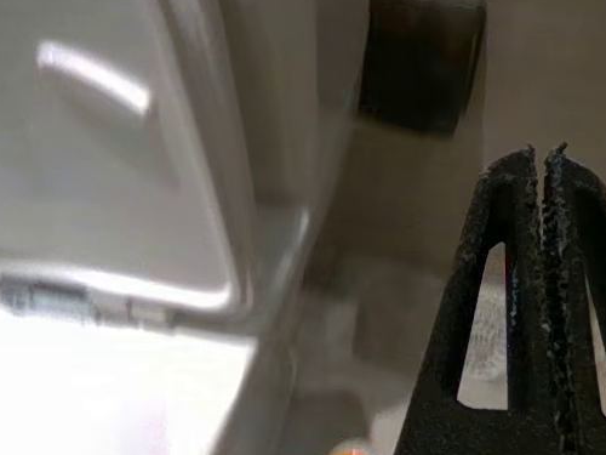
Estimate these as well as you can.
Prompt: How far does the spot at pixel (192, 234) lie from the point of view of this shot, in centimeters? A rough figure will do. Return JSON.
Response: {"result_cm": 38}

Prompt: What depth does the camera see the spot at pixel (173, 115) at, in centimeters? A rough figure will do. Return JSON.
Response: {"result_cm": 32}

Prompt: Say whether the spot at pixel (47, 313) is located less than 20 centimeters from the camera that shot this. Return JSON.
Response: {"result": false}

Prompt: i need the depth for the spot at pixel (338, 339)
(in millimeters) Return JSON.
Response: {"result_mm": 913}

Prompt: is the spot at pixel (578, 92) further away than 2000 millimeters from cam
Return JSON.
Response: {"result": false}

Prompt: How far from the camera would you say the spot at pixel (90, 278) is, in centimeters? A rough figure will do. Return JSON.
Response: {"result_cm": 43}

